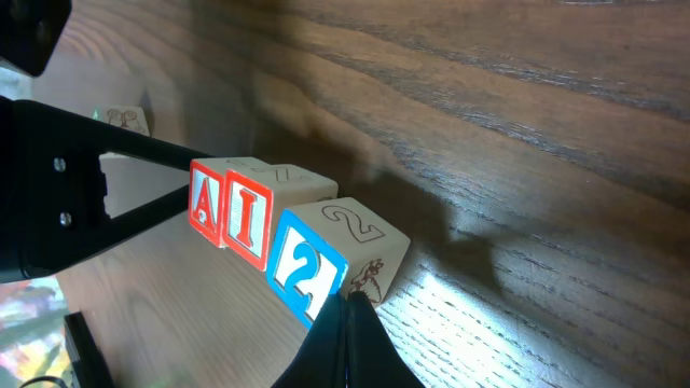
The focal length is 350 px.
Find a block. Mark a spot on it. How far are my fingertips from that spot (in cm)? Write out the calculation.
Where the fingertips would meet: pixel (341, 320), depth: about 9.5 cm
Block: pixel (339, 249), depth: about 9.3 cm
Ahead = object depth - fingertip depth = 9.3 - 9.5 = -0.2 cm
Right of the fingertips: about -0.1 cm
Down from the fingertips: about -2.0 cm
Total distance = sqrt(ahead^2 + right^2 + down^2) = sqrt((-0.2)^2 + (-0.1)^2 + (-2.0)^2) = 2.0 cm
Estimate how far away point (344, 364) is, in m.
0.06
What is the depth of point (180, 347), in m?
0.26
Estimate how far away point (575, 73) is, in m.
0.08
